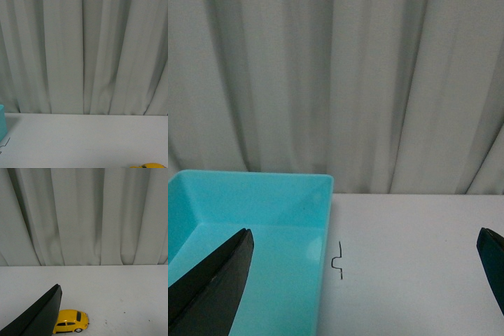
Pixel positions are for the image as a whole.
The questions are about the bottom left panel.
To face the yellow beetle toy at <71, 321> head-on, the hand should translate 7.1 cm left and 20.9 cm down.
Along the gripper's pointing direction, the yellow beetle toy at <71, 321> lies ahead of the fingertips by 11.1 cm.
